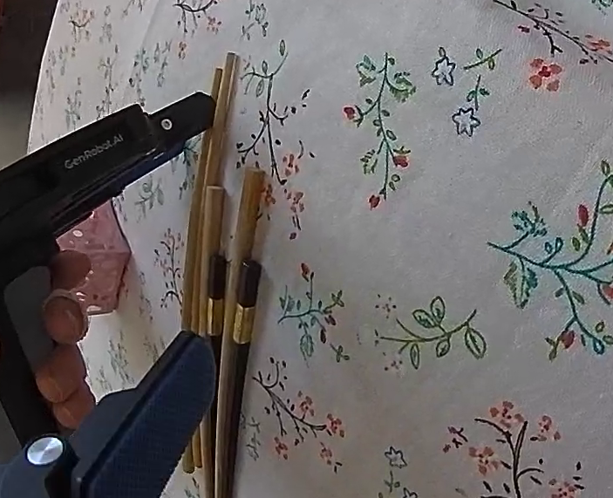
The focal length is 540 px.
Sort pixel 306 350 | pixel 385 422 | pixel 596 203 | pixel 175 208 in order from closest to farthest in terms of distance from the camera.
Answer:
pixel 596 203, pixel 385 422, pixel 306 350, pixel 175 208

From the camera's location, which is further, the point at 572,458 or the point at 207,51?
the point at 207,51

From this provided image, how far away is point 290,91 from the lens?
219 millimetres

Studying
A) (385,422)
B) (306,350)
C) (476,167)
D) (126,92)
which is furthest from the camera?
(126,92)

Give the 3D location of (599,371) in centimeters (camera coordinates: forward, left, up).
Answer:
(13.2, -8.0, -3.7)

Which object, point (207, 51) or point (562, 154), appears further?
point (207, 51)

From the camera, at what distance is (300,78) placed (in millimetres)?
214

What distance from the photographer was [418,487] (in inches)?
7.42

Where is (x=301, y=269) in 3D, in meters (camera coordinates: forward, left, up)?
(0.224, 0.002, -0.009)

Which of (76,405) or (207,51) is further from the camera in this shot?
(207,51)

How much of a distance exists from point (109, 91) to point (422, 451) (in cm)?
34.1

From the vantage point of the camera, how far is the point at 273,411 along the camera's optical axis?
0.251 meters

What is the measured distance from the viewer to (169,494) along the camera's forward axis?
1.229ft

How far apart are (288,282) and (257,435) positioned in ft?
0.296

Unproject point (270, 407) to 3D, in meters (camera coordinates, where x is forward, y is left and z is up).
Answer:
(0.253, 0.019, -0.076)

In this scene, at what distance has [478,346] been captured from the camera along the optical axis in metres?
0.162

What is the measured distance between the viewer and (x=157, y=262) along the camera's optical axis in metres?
0.329

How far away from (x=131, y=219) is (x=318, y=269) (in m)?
0.192

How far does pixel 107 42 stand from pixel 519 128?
1.169 feet

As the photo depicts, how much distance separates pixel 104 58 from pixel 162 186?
0.156 meters

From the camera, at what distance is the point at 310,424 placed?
231 millimetres

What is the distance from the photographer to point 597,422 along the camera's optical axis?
133 millimetres

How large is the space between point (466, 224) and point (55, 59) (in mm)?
473
